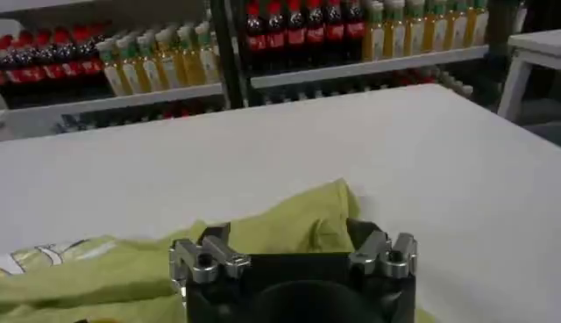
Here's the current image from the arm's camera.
At what distance from the camera does the spot at [84, 231] appear? I need it in cm. Number only.
Answer:
34
Quick one: the spot at [450, 15] nearer the lens than the cloth at [264, 225]?
Answer:
Nope
What is the depth value of the spot at [124, 200]? I need it in cm. Number only.
Answer:
39
Is distance camera to the spot at [516, 226] smaller than 10 centimetres?
Answer:
Nope
For the spot at [211, 33] and the spot at [32, 204], whose distance to the camera is larger?
Answer:
spot at [211, 33]
How far from the camera would you say the spot at [476, 161] is? I need it in cm. Number only.
Answer:
38
